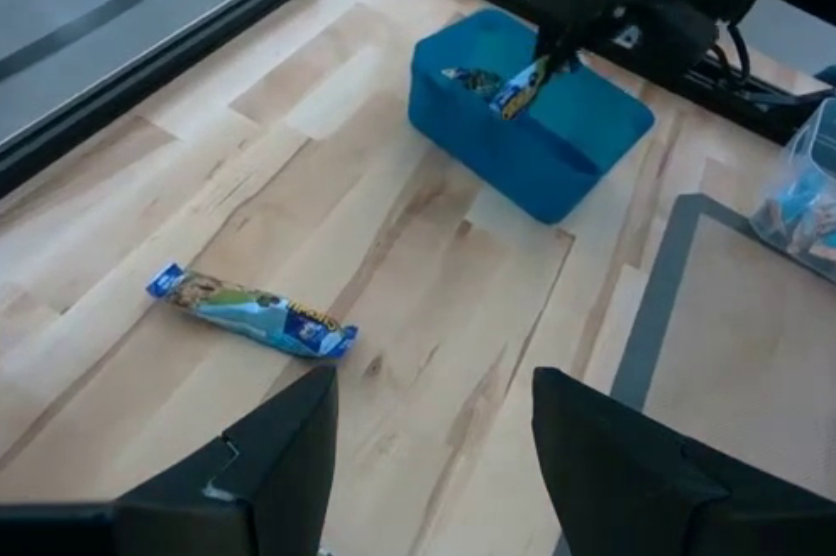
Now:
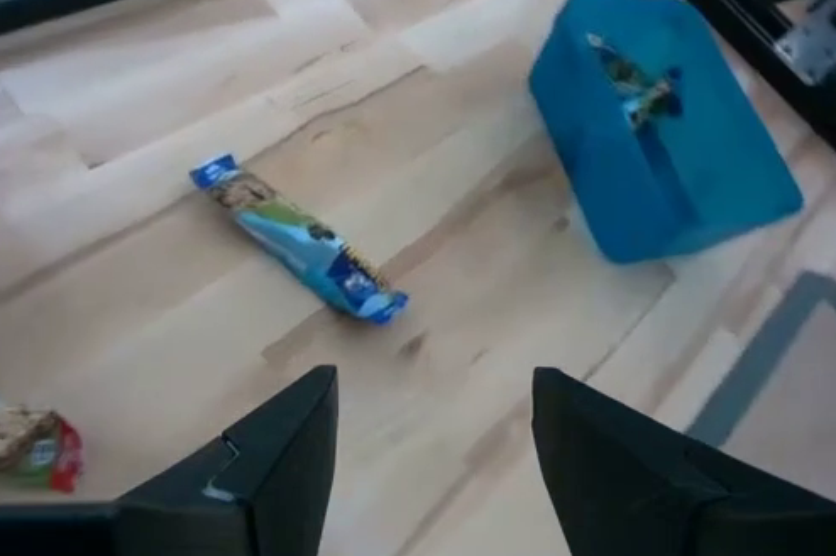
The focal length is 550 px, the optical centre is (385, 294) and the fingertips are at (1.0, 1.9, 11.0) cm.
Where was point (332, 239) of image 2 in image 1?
[278, 302]
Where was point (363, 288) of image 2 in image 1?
[316, 332]
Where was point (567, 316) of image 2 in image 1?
[495, 297]
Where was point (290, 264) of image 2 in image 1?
[251, 334]
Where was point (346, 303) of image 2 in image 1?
[307, 349]
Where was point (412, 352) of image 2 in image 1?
[375, 370]
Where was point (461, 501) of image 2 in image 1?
[453, 478]
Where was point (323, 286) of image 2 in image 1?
[284, 343]
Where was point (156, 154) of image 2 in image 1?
[112, 284]
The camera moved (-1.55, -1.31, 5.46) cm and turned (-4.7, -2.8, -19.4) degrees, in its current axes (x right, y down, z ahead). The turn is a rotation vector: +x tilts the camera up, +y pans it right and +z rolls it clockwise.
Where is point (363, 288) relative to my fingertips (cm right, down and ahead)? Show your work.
Match in image 1: (316, 332)
Lens distortion: small
Corrected for the turn = (316, 332) rotated by (4.7, 2.8, 19.4) degrees = (342, 267)
Parallax in x = 342 - 363 = -21 px
Pixels from centre = 342 - 385 = -43 px
Depth = (focal length * move right - pixels from centre * move ahead) / parallax = (550 * (-1.55) - (-43) * 5.46) / (-21) = (-852.5 - (-234.78)) / (-21) = -617.72 / (-21) = 29.4 cm
Right of the camera = (x - centre x) * depth / focal length = (363 - 385) * 29.4 / 550 = -1.2 cm
Down from the camera = (y - centre y) * depth / focal length = (288 - 294) * 29.4 / 550 = -0.3 cm
From the fingertips = (right, down, depth) - fingertips = (-1.2, -0.3, 29.4) - (1.0, 1.9, 11.0) = (-2.2, -2.2, 18.4) cm
Between the fingers? no
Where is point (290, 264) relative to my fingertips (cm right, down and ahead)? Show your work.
Match in image 1: (251, 334)
Lens distortion: small
Corrected for the turn = (251, 334) rotated by (4.7, 2.8, 19.4) degrees = (281, 248)
Parallax in y = 248 - 264 = -16 px
Pixels from centre = 248 - 294 = -46 px
Depth = (focal length * move down - pixels from centre * move ahead) / parallax = (550 * (-1.31) - (-46) * 5.46) / (-16) = (-720.5 - (-251.16)) / (-16) = -469.34 / (-16) = 29.3 cm
Right of the camera = (x - centre x) * depth / focal length = (290 - 385) * 29.3 / 550 = -5.1 cm
Down from the camera = (y - centre y) * depth / focal length = (264 - 294) * 29.3 / 550 = -1.6 cm
From the fingertips = (right, down, depth) - fingertips = (-5.1, -1.6, 29.3) - (1.0, 1.9, 11.0) = (-6.1, -3.5, 18.3) cm
Between the fingers? no
